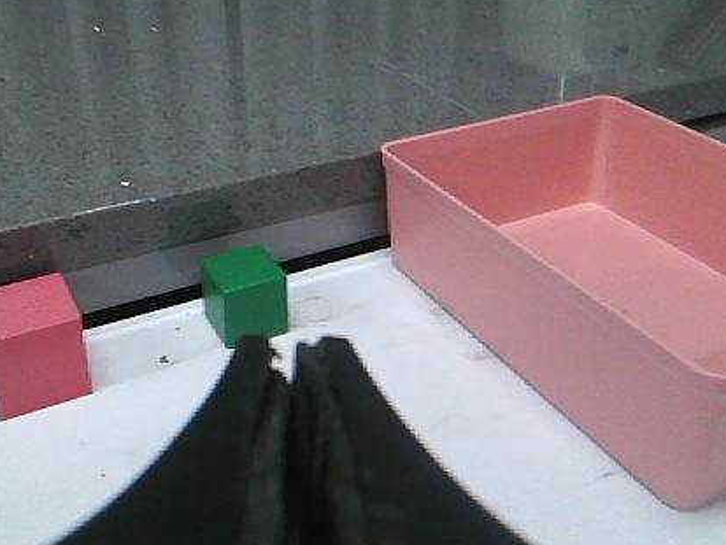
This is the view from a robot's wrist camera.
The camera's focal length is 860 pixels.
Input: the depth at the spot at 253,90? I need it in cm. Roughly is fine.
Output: About 79cm.
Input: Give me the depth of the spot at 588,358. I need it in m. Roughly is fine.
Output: About 0.51m.
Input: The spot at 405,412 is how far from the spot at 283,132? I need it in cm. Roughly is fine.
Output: About 27cm.
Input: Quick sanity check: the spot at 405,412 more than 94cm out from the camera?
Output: No.
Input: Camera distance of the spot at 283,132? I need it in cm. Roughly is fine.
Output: About 70cm.
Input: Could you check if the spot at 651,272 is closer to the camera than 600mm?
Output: No.
